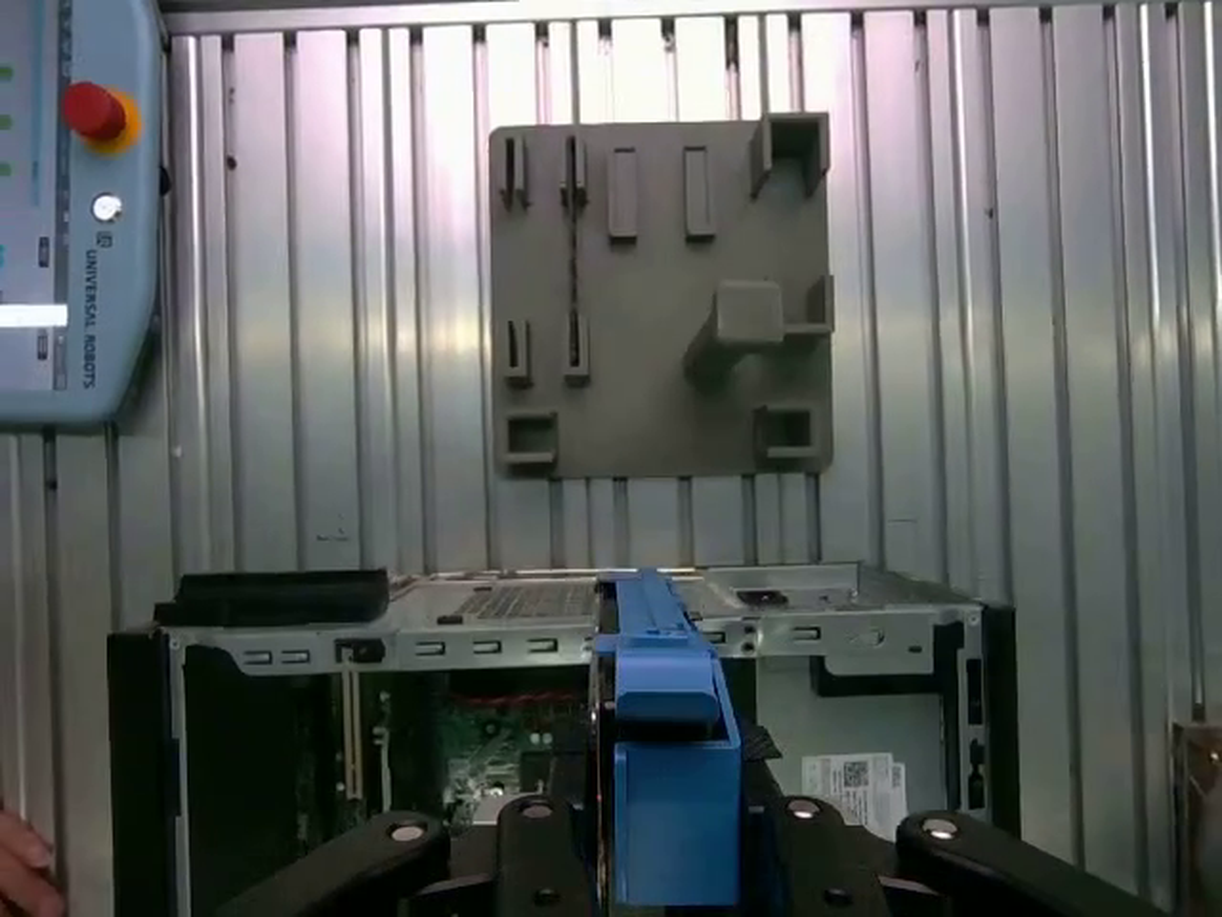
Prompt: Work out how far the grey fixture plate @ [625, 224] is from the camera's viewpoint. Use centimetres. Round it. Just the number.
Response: 46

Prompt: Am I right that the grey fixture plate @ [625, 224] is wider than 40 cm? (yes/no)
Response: no

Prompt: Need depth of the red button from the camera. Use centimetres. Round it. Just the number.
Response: 42

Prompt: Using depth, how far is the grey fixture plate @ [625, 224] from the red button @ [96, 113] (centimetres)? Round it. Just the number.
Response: 30

